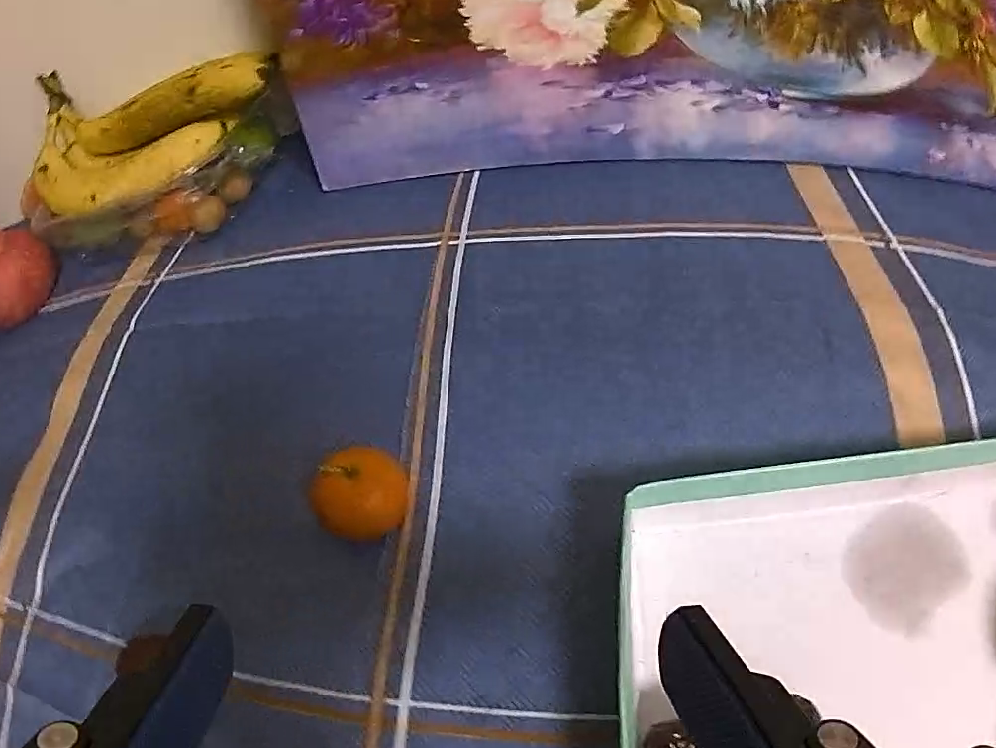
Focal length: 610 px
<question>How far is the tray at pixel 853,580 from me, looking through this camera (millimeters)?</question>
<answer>175 millimeters</answer>
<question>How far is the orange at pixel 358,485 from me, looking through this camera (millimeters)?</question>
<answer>214 millimeters</answer>
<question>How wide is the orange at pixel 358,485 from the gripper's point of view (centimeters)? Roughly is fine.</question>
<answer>4 centimeters</answer>
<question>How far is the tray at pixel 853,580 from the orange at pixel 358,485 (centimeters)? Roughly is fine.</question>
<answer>18 centimeters</answer>
